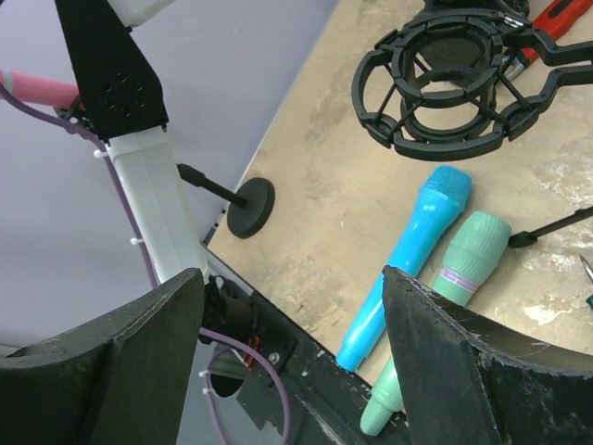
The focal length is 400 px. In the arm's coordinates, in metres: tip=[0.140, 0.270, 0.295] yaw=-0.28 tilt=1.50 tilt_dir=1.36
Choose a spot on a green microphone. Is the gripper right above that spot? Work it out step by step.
Green microphone: at (478, 245)
Where the gripper would land: (542, 421)
Offset right in the image ≈ 0.010 m (measured in the arm's xy plane; from this camera angle, the point appears left of the landing spot)
Offset up in the image ≈ 0.135 m
Image right, in the arm's axes = (cos(yaw), sin(yaw)) = (cos(-0.28), sin(-0.28)) = (0.961, -0.276)
Image up, in the arm's axes = (-sin(yaw), cos(yaw)) = (0.276, 0.961)
Move = offset right × image right + offset up × image up = 0.010 × (0.961, -0.276) + 0.135 × (0.276, 0.961) = (0.047, 0.127) m
Target = tip + move = (0.140, 0.270) + (0.047, 0.127) = (0.187, 0.397) m
Distance to move = √(0.047² + 0.127²) = 0.135 m
Lined up (within 0.02 m)? 0.135 ≥ 0.02, so no
